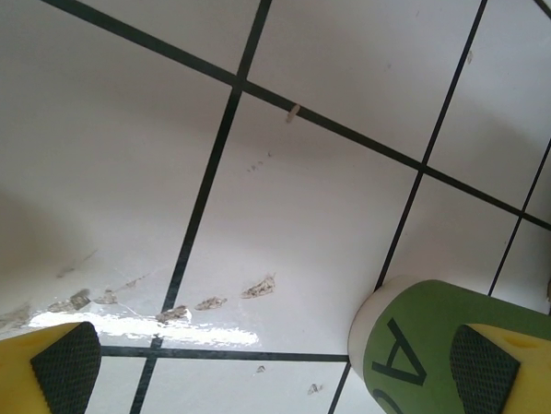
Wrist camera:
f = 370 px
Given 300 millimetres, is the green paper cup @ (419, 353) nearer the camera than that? yes
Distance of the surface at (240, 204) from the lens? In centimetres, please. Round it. ~13 centimetres
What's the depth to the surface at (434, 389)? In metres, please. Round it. ~0.12 metres
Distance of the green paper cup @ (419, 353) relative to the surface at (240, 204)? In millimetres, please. ~87 millimetres
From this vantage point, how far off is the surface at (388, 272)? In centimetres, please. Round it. ~18 centimetres
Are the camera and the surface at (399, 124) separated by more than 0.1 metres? yes
